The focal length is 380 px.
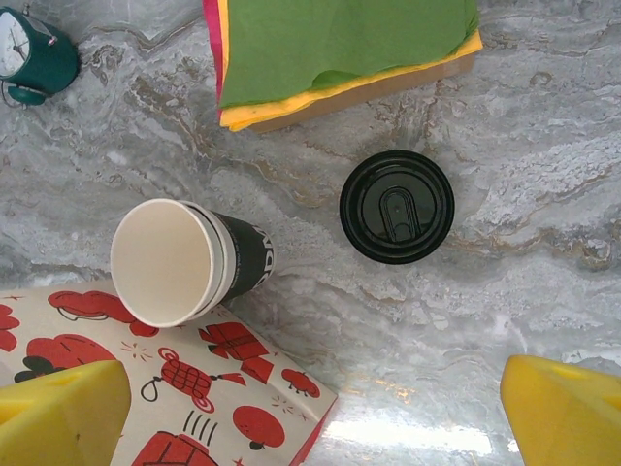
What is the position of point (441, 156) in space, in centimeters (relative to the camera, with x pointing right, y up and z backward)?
(10.9, 6.4, -31.7)

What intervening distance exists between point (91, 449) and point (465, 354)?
11.47 inches

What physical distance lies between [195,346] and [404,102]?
267 millimetres

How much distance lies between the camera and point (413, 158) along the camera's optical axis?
0.295 meters

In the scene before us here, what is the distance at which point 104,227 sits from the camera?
0.449 m

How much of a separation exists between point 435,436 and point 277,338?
6.38 inches

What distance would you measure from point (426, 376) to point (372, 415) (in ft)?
0.201

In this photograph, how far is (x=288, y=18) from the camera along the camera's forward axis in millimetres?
307

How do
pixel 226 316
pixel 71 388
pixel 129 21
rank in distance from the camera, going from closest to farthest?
pixel 71 388
pixel 226 316
pixel 129 21

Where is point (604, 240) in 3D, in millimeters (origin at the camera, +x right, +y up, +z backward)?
(216, -5, -276)

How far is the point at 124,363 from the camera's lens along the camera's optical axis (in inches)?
9.09

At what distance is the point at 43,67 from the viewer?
43.3 cm

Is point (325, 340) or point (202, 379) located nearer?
point (202, 379)

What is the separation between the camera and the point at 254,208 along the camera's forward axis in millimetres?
378

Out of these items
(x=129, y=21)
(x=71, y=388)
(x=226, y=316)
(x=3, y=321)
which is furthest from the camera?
(x=129, y=21)

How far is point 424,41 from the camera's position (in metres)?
0.252

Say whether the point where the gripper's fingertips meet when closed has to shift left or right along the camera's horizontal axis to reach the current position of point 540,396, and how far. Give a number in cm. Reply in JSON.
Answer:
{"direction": "right", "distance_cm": 4.7}

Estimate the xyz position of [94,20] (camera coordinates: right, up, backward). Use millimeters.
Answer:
(-267, 261, -460)

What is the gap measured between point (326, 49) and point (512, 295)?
0.235 m

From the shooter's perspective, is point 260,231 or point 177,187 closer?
point 260,231

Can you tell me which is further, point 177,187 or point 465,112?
point 177,187

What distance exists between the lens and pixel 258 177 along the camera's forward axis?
378mm

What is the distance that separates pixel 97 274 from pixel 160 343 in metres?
0.231

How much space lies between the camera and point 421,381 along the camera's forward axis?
1.050 feet

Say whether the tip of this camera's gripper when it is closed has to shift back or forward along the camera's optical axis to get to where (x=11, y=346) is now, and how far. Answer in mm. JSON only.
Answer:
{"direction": "forward", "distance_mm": 102}

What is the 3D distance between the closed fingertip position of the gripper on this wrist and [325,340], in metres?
0.265

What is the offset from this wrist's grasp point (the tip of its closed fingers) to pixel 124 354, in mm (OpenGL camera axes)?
(-120, -42, -146)
